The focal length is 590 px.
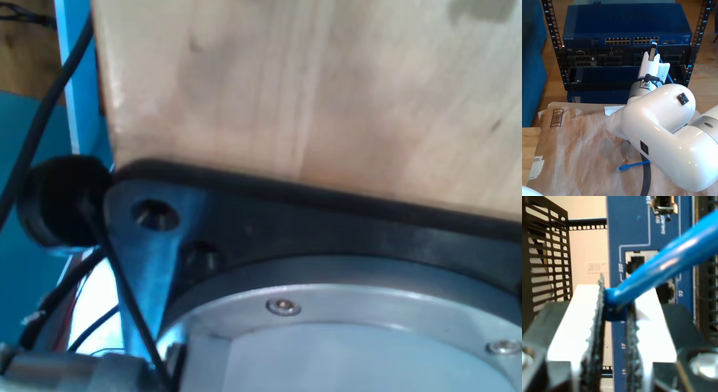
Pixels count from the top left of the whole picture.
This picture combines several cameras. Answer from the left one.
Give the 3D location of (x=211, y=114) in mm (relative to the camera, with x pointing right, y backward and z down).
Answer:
(-10, -124, -17)

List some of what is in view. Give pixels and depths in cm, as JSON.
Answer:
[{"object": "grey metal arm flange", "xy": [355, 351], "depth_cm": 14.3}]

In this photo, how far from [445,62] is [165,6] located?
52mm

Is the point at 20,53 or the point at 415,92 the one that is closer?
the point at 415,92

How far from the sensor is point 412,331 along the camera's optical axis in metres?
0.144

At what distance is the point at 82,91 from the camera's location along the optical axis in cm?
79.8

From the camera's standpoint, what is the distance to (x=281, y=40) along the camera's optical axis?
0.359 ft

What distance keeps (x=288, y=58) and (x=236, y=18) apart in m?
0.012

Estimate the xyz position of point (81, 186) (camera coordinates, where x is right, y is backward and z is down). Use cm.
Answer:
(-4.5, -14.8, -0.2)

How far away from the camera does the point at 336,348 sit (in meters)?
0.144

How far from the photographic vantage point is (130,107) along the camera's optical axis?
0.126 metres

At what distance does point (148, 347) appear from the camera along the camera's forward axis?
0.468ft

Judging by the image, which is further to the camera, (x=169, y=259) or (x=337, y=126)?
(x=169, y=259)

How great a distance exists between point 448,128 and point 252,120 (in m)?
0.040

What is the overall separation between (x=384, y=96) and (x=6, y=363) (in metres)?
0.119

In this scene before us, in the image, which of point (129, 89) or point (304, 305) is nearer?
point (129, 89)

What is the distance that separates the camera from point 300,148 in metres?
0.127

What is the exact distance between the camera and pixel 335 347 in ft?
0.472
